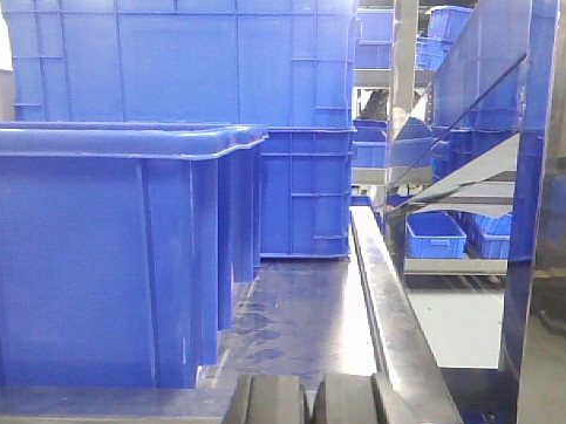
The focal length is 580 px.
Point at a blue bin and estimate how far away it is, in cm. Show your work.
Position in the image: (244, 61)
Endpoints: (13, 63), (353, 63)
Span in pixels = 353 - 13 = 340 px
Real span ≈ 40.5 cm
Distance from the camera = focal length · real span / span in pixels = 580 · 40.5 / 340 = 69.1 cm
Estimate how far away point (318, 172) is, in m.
0.715
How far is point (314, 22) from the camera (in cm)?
67.5
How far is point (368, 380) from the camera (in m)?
0.110
